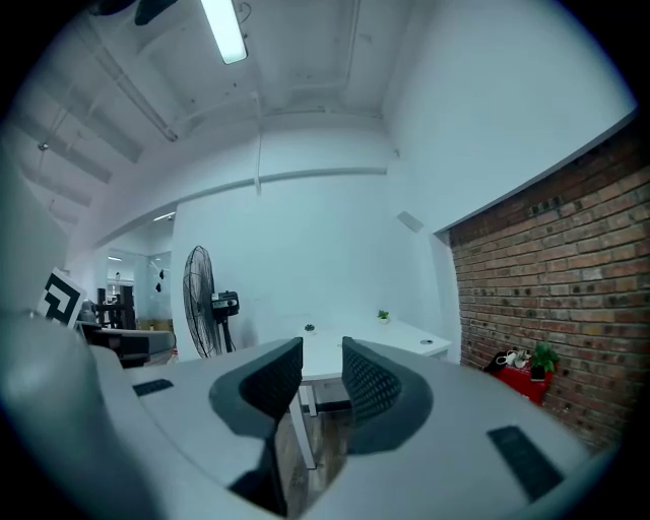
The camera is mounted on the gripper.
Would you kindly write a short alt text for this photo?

White office with desks and black chairs

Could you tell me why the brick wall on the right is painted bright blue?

It isn't blue; it's reddish-brown.

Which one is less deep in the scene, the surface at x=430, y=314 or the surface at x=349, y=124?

the surface at x=430, y=314

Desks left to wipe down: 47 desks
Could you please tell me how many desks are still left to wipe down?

There are 47 desks left to wipe down.

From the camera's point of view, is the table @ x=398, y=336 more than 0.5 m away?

yes

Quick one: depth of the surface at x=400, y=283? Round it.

about 1.17 m

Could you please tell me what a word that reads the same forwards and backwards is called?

A palindrome

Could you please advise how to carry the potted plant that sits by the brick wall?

Hold the pot upright from below.

